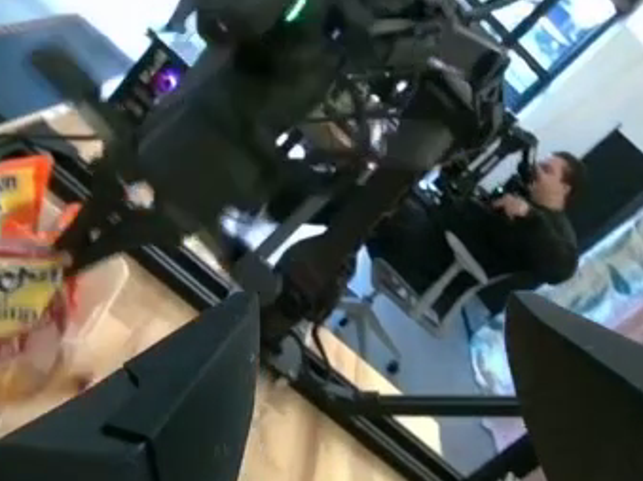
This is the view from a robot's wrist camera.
<question>the spot at pixel (579, 298) or the spot at pixel (516, 345) nearer to camera</question>
<answer>The spot at pixel (516, 345).</answer>
<question>whats closer to the camera the spot at pixel (556, 86) or the spot at pixel (281, 69)</question>
<answer>The spot at pixel (281, 69).</answer>
<question>How far does the camera sit from the spot at pixel (137, 16)?</question>
<answer>About 3.83 m.</answer>
